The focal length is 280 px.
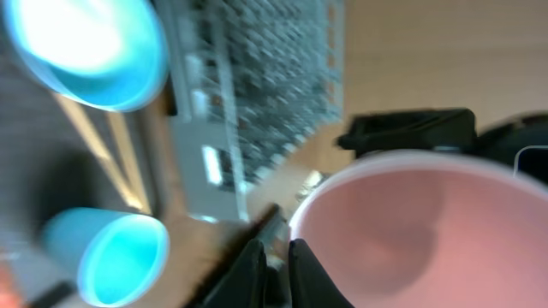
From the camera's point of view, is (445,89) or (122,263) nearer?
(122,263)

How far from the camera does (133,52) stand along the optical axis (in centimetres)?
27.6

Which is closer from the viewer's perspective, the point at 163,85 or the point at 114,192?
the point at 114,192

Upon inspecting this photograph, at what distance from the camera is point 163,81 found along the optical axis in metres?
0.347

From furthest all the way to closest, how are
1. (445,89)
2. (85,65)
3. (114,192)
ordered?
(445,89), (114,192), (85,65)

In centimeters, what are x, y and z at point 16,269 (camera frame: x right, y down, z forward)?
(-22.3, 9.9, 23.7)

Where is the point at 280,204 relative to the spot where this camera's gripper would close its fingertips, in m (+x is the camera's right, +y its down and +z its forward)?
(0.012, 0.095, 0.628)

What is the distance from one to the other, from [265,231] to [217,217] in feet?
0.805

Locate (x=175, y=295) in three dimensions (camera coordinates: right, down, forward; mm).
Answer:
(-151, 213, 416)

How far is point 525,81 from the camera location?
656 mm

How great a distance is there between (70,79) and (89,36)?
4.8 centimetres

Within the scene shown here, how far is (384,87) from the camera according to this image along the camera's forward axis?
798 millimetres

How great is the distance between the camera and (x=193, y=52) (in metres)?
0.306

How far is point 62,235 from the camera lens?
0.775 ft

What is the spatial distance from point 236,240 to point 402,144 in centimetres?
44.4

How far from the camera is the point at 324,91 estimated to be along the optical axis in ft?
2.315

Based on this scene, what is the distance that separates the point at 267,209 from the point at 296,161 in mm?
188

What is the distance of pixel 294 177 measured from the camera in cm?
79.1

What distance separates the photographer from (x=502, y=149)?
19.1 cm

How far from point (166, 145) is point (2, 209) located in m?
0.170

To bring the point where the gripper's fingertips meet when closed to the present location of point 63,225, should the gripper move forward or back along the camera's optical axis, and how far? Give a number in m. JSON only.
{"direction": "forward", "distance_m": 0.149}

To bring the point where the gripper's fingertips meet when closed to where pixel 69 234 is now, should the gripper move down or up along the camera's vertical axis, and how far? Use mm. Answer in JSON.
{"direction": "down", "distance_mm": 34}

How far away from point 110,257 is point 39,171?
0.100 metres

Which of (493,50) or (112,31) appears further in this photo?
(493,50)

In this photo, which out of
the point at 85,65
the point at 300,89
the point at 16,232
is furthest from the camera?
the point at 300,89

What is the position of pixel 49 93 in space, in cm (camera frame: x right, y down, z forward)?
(-20.0, -5.4, 24.3)

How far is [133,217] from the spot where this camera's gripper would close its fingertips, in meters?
0.194
